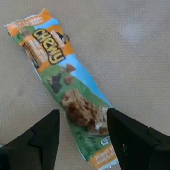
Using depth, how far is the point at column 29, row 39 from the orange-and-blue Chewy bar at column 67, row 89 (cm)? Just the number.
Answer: 4.9
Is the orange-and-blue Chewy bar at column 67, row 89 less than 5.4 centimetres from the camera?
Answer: Nope
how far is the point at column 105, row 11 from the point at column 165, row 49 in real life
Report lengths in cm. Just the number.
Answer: 6.9
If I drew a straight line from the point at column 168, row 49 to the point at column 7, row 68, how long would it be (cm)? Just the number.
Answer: 15.3
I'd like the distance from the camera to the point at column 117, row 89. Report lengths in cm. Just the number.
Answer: 14.4
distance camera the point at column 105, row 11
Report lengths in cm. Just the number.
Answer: 14.9
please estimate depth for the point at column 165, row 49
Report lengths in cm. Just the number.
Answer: 15.5
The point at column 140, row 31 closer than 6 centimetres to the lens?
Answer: Nope
